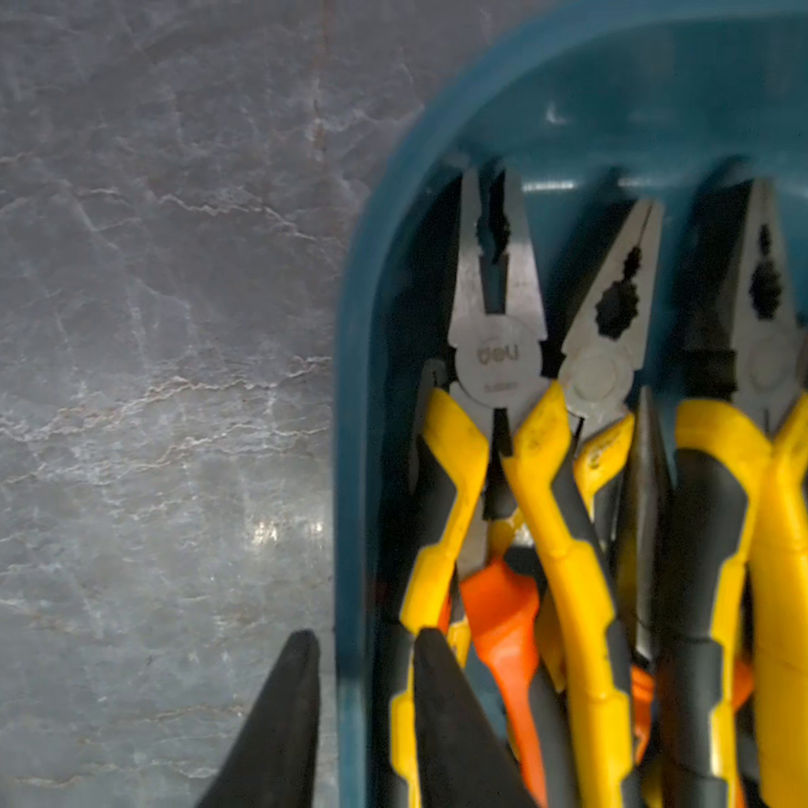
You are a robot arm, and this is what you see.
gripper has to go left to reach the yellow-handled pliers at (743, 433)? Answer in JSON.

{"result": false}

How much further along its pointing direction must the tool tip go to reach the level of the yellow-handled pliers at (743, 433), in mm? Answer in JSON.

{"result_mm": 36}

